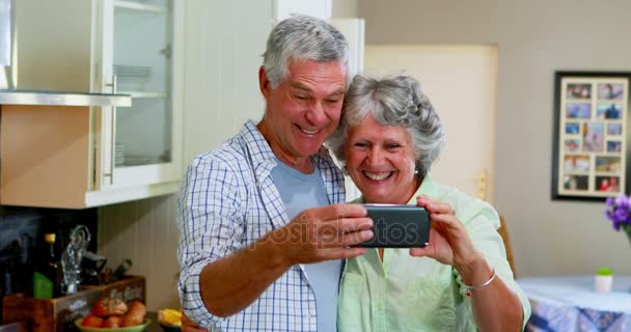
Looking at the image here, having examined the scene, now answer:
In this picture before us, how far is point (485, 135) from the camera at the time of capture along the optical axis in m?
5.75

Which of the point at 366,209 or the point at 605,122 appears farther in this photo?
the point at 605,122

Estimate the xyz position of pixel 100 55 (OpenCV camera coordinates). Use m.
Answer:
(-0.63, -0.33, 2.62)

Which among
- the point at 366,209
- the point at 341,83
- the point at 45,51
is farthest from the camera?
the point at 45,51

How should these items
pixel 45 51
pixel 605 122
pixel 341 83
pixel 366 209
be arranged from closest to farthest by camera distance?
pixel 366 209, pixel 341 83, pixel 45 51, pixel 605 122

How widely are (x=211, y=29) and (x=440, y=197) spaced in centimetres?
160

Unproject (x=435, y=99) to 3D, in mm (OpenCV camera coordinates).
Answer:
(774, -432, 5758)

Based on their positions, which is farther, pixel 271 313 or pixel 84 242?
pixel 84 242

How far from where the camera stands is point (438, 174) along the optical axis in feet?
18.9

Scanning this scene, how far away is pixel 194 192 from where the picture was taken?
4.82 ft

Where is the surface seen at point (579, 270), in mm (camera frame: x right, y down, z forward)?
(1673, 661, 5652)

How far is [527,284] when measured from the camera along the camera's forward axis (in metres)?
4.50

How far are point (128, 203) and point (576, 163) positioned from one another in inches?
131

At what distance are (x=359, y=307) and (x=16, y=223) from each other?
5.28 ft

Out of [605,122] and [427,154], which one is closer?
[427,154]

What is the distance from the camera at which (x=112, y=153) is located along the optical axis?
2.73 meters

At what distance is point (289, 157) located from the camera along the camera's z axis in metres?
1.71

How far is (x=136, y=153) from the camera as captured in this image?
2914 millimetres

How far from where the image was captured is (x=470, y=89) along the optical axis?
5.73m

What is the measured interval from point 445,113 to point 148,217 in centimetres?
293

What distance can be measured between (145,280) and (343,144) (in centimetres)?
173

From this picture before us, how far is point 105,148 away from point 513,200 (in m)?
3.53

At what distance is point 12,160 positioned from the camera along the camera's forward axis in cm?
276
